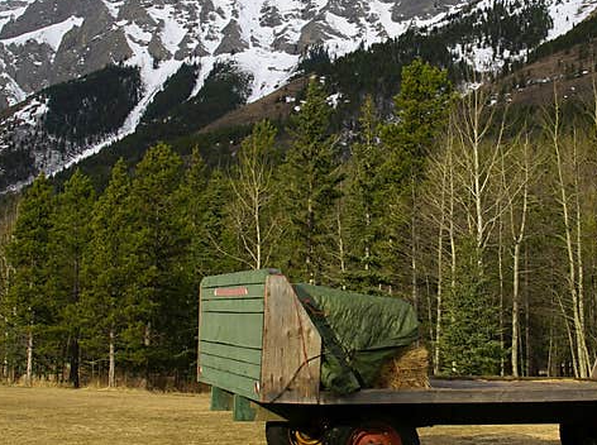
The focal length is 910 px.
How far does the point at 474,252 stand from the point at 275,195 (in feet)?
64.7

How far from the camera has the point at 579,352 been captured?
120ft

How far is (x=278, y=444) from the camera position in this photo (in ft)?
37.0

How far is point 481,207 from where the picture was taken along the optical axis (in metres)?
39.7

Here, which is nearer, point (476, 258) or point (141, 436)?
point (141, 436)

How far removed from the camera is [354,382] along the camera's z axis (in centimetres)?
877

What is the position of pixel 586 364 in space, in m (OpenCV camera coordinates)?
(11.58, 5.75, 35.79)

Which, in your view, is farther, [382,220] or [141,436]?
[382,220]

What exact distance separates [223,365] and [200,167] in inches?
2684

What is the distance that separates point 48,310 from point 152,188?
895 centimetres

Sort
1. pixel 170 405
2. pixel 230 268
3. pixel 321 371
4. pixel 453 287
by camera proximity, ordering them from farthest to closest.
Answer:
pixel 230 268, pixel 453 287, pixel 170 405, pixel 321 371

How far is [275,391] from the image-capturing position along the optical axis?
8.49 meters

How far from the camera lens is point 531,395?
9.07 metres

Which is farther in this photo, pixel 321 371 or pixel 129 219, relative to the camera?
pixel 129 219

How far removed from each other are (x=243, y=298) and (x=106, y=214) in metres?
42.6

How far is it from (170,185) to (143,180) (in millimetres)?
2572

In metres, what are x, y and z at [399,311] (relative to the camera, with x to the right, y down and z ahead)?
(1.03, 0.92, 9.33)

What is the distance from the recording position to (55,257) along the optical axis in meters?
51.9

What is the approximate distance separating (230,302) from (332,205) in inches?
1479

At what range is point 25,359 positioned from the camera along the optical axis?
62.4 metres

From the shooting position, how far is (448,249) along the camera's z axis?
152ft

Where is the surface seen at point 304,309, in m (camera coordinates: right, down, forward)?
(0.06, 0.82, 8.67)

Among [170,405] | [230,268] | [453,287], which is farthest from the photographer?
[230,268]
